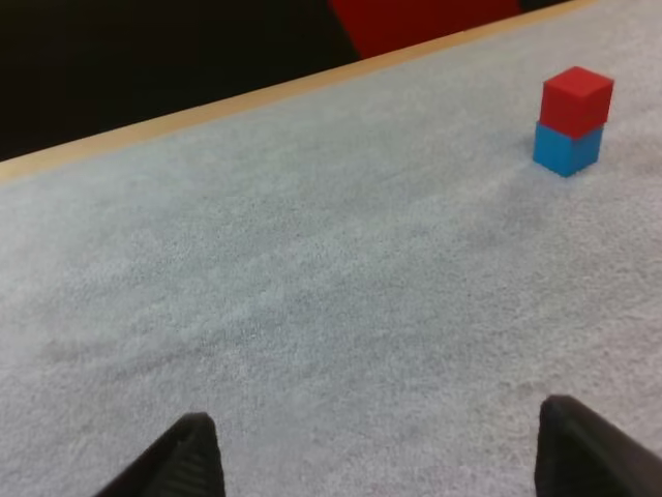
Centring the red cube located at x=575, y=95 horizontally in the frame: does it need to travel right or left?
Left
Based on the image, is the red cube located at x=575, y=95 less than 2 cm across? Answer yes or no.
No
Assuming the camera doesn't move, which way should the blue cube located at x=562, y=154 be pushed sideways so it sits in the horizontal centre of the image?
Left
